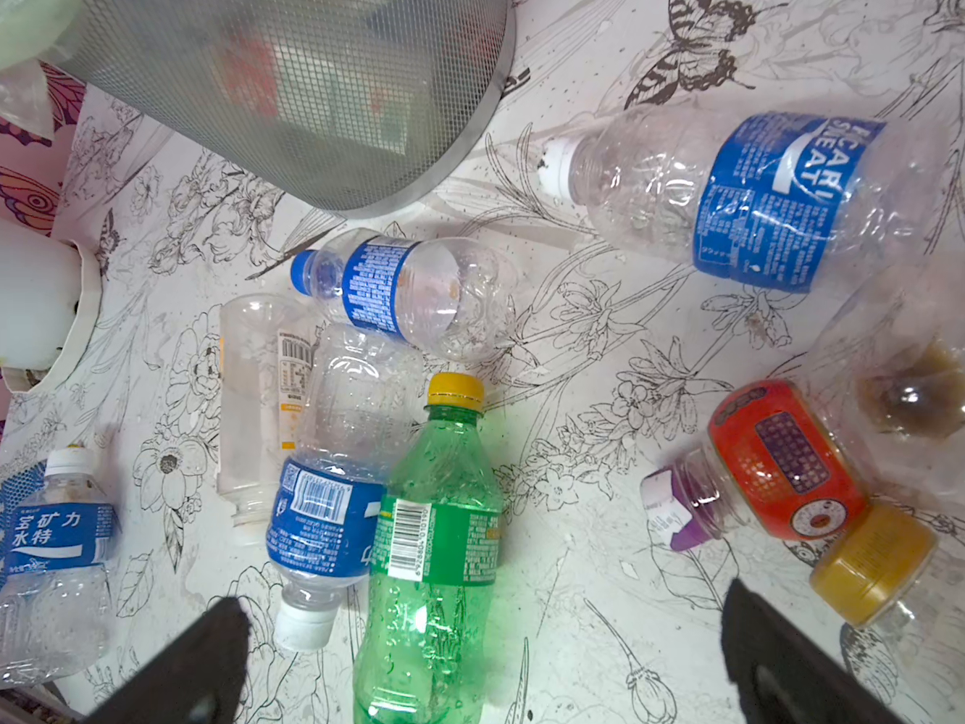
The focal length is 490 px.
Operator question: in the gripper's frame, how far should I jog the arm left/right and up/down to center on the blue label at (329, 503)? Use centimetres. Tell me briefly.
Go 8.0 centimeters left and 9.0 centimeters down.
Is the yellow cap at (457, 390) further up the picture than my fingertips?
Yes.
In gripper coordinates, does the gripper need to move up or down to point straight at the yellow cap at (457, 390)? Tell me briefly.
It's down in the gripper's frame.
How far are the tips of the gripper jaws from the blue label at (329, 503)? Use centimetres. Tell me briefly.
About 17.5 centimeters straight-line.
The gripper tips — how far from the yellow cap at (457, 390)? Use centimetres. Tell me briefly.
16.2 centimeters from the fingertips.
